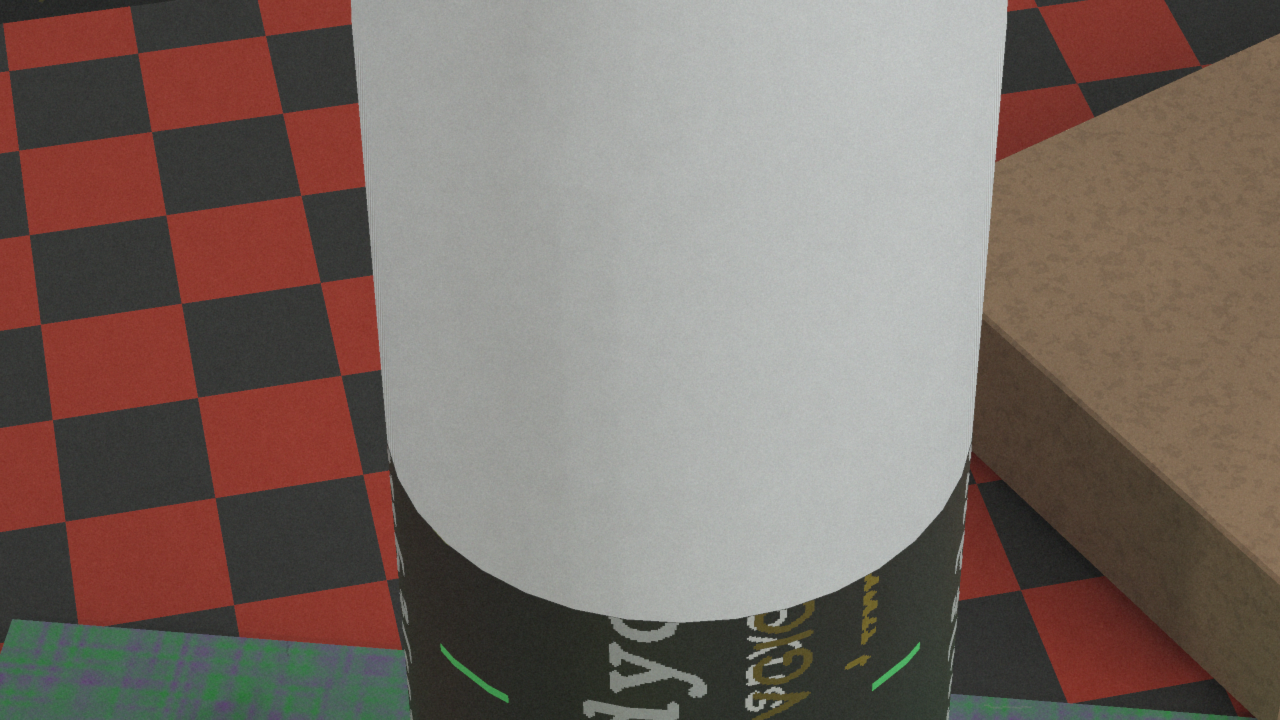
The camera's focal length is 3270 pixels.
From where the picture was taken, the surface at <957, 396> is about 46.2 centimeters away.
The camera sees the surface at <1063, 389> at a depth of 66.1 centimeters.
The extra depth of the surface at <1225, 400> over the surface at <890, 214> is 23.8 centimeters.
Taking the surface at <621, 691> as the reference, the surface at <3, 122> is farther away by 32.5 centimeters.
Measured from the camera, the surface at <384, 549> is 68.7 centimeters away.
